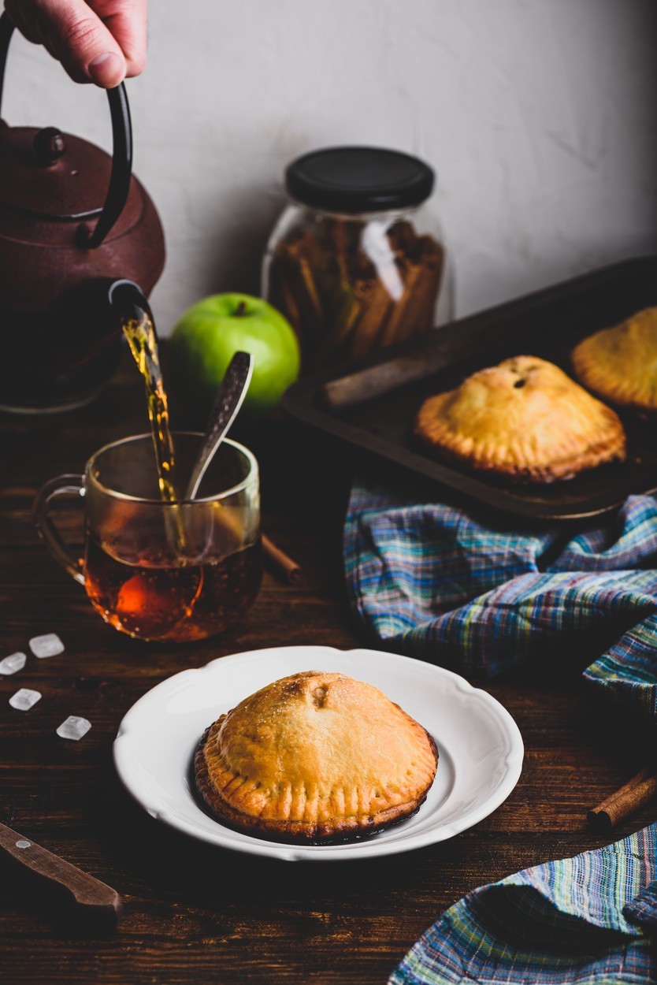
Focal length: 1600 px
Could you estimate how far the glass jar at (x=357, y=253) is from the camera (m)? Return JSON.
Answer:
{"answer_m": 1.046}
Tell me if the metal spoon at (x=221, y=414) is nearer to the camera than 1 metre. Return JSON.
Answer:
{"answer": true}
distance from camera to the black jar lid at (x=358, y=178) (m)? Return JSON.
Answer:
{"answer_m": 1.042}
